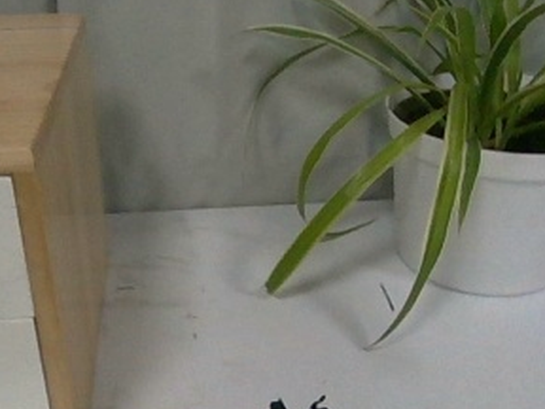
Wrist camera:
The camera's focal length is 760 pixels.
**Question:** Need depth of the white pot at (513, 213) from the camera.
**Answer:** Approximately 556 mm.

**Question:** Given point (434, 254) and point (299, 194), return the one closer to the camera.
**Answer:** Looks like point (434, 254).

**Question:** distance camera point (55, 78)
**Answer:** I'd estimate 417 mm.

